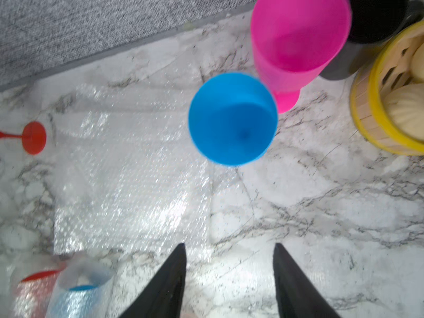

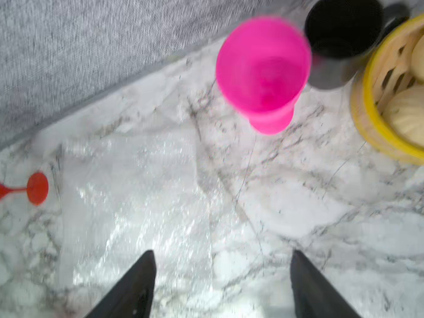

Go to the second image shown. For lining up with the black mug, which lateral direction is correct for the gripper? right
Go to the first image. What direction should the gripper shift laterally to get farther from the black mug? left
